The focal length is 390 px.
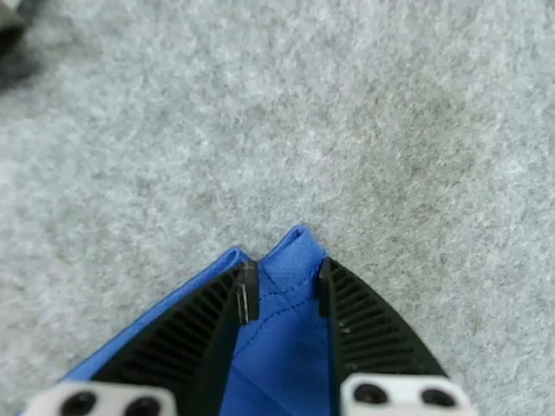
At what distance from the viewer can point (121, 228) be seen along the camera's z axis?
0.372ft

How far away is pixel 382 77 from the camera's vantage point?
0.419 ft

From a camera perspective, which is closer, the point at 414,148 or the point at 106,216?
the point at 106,216

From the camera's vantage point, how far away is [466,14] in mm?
132

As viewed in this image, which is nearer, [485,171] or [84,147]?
[84,147]

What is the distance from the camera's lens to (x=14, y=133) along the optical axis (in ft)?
0.329

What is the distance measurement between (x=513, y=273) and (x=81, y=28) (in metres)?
0.177

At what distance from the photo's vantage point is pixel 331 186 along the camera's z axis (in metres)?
0.131

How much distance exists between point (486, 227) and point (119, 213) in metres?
0.134

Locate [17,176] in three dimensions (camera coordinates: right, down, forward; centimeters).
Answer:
(-6.5, -0.7, 10.3)

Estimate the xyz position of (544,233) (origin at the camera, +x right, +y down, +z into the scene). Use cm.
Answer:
(11.4, 1.2, 16.4)

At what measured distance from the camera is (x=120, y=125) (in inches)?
4.21

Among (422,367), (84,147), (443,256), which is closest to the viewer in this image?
(422,367)

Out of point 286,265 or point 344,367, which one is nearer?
point 344,367

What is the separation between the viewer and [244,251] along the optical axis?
12.7 cm

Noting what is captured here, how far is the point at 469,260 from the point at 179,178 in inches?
4.57

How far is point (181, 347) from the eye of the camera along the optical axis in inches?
3.65

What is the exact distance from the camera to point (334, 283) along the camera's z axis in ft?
0.378

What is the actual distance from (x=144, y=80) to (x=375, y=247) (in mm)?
93

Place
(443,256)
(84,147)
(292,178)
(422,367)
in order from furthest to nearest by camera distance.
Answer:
(443,256) > (292,178) > (84,147) > (422,367)

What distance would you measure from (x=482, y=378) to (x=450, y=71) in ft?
0.426

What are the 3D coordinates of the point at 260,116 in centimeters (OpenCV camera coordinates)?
(-0.2, -2.7, 11.9)

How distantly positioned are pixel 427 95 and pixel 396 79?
14 millimetres
